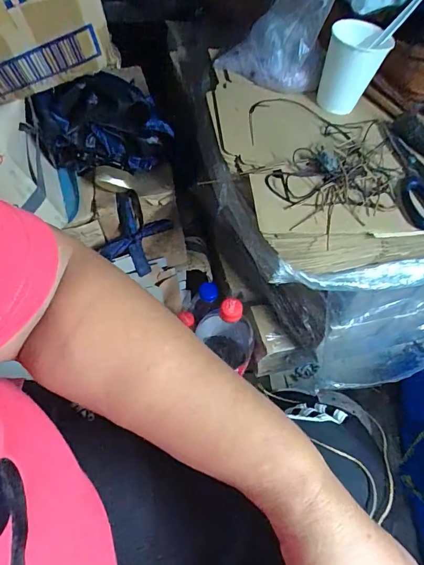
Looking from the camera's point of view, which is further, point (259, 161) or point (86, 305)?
point (259, 161)

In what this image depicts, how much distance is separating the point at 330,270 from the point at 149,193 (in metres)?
0.26

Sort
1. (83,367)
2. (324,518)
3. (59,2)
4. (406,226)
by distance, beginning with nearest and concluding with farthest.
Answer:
(324,518), (83,367), (59,2), (406,226)

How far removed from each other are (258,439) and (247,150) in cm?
33.3

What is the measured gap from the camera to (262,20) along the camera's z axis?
0.52 metres

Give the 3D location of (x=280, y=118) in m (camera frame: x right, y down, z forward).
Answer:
(0.084, -0.201, 0.485)

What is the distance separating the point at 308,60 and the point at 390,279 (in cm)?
28.9

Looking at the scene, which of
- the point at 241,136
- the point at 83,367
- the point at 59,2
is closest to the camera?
the point at 83,367

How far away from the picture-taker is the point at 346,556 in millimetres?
201

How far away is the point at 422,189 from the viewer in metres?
0.44

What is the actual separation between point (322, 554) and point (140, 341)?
14.5 centimetres

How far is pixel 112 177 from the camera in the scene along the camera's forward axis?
1.719 ft

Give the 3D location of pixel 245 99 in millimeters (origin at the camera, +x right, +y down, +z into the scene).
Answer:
(42, -228, 496)

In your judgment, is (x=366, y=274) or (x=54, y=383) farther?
(x=366, y=274)

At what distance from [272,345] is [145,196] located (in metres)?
0.29

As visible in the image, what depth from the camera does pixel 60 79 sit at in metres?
0.42

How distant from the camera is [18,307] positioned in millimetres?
212

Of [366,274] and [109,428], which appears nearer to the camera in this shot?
[109,428]

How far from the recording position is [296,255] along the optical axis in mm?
409

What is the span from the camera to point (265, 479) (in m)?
0.22

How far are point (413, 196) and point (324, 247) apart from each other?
0.398 ft

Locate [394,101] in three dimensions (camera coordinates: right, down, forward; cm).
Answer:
(23.7, -23.6, 51.7)

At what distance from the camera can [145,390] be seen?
0.736ft
